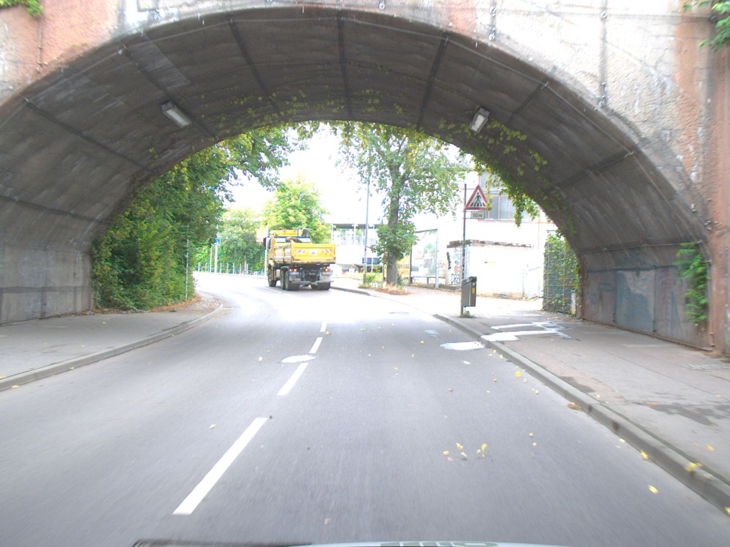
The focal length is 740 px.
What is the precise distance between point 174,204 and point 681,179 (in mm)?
17956

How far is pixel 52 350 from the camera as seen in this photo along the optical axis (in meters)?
13.1

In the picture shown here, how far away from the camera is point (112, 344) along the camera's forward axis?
1427 centimetres

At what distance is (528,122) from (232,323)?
10663mm

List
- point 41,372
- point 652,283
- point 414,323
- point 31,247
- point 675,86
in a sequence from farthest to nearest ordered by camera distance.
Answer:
point 414,323 → point 31,247 → point 652,283 → point 675,86 → point 41,372

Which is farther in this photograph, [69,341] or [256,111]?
[256,111]

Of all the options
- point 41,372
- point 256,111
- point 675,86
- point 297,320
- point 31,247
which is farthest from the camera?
point 297,320

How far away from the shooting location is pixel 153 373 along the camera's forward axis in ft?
36.8

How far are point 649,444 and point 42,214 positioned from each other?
47.7ft

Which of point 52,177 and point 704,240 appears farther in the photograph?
point 52,177

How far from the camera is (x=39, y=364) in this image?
11.4 metres

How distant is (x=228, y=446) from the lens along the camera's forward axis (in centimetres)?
654

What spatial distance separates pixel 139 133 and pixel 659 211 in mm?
11501

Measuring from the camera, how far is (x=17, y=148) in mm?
14059

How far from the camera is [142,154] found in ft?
60.4

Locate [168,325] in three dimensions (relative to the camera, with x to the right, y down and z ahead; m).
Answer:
(-5.04, 1.27, 19.17)

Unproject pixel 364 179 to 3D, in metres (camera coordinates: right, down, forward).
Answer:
(0.00, -4.65, 38.12)

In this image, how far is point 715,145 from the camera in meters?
12.3

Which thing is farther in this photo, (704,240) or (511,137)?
(511,137)

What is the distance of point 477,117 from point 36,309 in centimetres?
1117

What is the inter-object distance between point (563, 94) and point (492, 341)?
4859 millimetres

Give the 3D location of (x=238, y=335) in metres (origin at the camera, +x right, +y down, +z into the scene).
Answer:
(-2.98, 1.40, 17.65)

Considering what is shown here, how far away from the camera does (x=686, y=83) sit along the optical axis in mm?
12361
